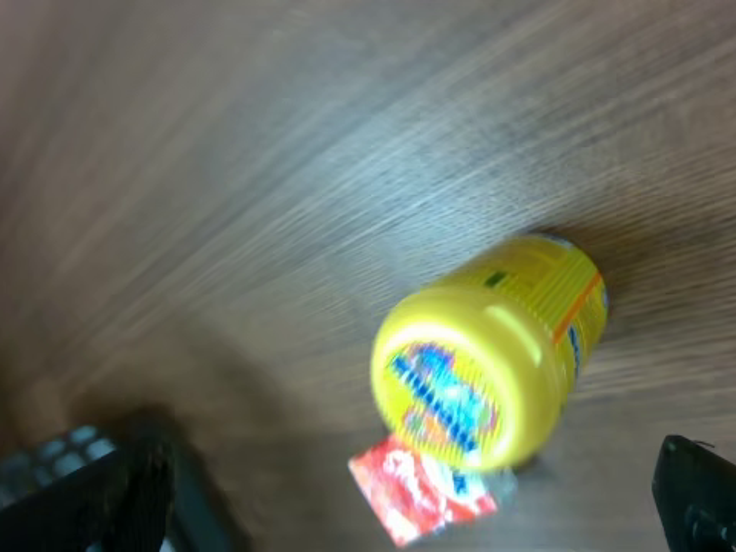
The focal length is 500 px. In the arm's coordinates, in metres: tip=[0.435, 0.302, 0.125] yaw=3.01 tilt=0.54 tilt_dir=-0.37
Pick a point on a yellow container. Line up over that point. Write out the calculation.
Yellow container: at (486, 339)
Spot straight below the gripper: (491, 373)
Gap right in the picture ≈ -0.003 m
Gap up in the picture ≈ 0.008 m
Picture right, in the arm's axes = (cos(yaw), sin(yaw)) = (cos(3.01), sin(3.01)) = (-0.991, 0.131)
Picture up, in the arm's axes = (-sin(yaw), cos(yaw)) = (-0.131, -0.991)
Move = gap right × picture right + gap up × picture up = -0.003 × (-0.991, 0.131) + 0.008 × (-0.131, -0.991) = (0.002, -0.008) m
Goal = tip + move = (0.435, 0.302) + (0.002, -0.008) = (0.437, 0.294) m
Distance to move = √(0.002² + (-0.008)²) = 0.008 m
Lined up before the move (within 0.02 m)? 0.008 < 0.02, so yes
